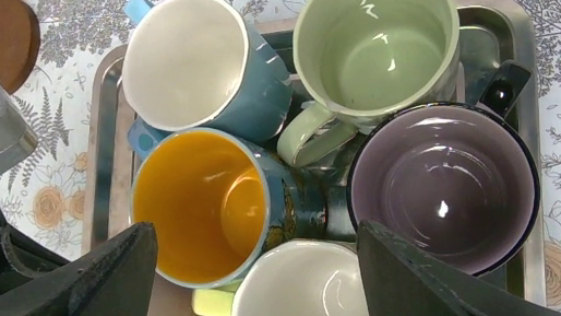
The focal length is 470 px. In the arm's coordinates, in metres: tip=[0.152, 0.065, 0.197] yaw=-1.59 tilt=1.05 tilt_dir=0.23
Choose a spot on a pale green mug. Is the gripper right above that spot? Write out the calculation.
Pale green mug: at (378, 24)
Where the gripper would land: (325, 233)
Gap right in the image ≈ 0.014 m
Gap up in the image ≈ 0.139 m
Image right, in the arm's axes = (cos(yaw), sin(yaw)) = (cos(-1.59), sin(-1.59)) = (-0.019, -1.000)
Image up, in the arm's axes = (-sin(yaw), cos(yaw)) = (1.000, -0.019)
Move = gap right × image right + gap up × image up = 0.014 × (-0.019, -1.000) + 0.139 × (1.000, -0.019) = (0.139, -0.017) m
Goal = tip + move = (0.152, 0.065) + (0.139, -0.017) = (0.291, 0.048) m
Distance to move = √(0.139² + (-0.017)²) = 0.140 m
Lined up (within 0.02 m)? 0.140 ≥ 0.02, so no
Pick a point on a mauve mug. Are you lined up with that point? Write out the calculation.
Mauve mug: at (442, 179)
Where the gripper would land: (325, 233)
Gap right in the image ≈ 0.049 m
Gap up in the image ≈ 0.034 m
Image right, in the arm's axes = (cos(yaw), sin(yaw)) = (cos(-1.59), sin(-1.59)) = (-0.019, -1.000)
Image up, in the arm's axes = (-sin(yaw), cos(yaw)) = (1.000, -0.019)
Move = gap right × image right + gap up × image up = 0.049 × (-0.019, -1.000) + 0.034 × (1.000, -0.019) = (0.033, -0.050) m
Goal = tip + move = (0.152, 0.065) + (0.033, -0.050) = (0.185, 0.015) m
Distance to move = √(0.033² + (-0.050)²) = 0.060 m
Lined up (within 0.02 m)? 0.060 ≥ 0.02, so no
